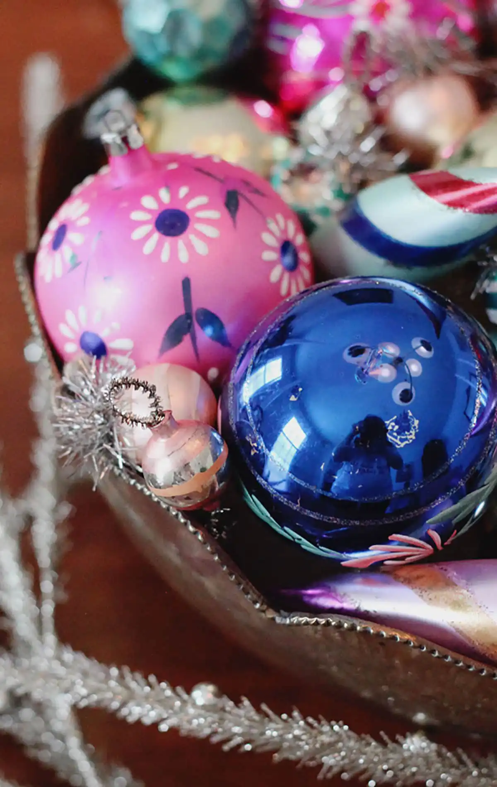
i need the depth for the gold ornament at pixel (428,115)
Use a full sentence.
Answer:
The camera is separated from the gold ornament at pixel (428,115) by 29.2 cm.
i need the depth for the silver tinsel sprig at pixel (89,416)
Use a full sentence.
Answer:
The camera is separated from the silver tinsel sprig at pixel (89,416) by 21.8 cm.
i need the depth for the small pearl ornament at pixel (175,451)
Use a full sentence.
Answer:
The camera is separated from the small pearl ornament at pixel (175,451) by 20.0 cm.
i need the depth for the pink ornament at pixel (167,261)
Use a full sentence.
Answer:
The camera is separated from the pink ornament at pixel (167,261) by 22.6 cm.
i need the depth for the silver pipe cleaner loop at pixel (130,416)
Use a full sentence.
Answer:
The camera is separated from the silver pipe cleaner loop at pixel (130,416) by 19.9 cm.
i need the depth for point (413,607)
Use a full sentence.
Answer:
The camera is separated from point (413,607) by 20.8 cm.
